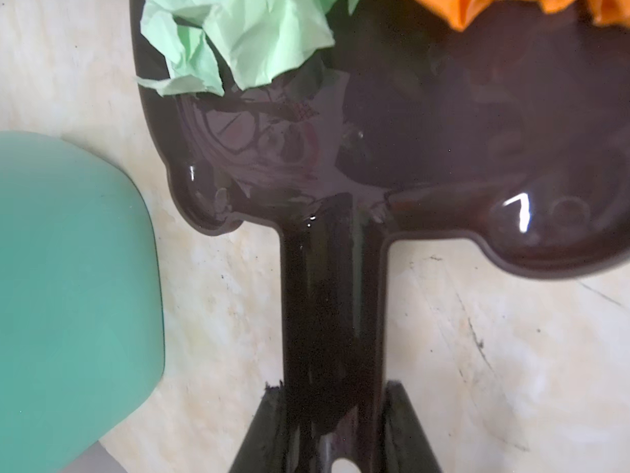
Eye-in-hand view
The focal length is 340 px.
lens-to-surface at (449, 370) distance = 0.13m.
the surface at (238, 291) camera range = 0.19m.
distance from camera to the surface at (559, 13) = 0.06m.
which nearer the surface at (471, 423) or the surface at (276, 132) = The surface at (276, 132).
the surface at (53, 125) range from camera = 0.28m.
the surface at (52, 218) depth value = 0.18m.
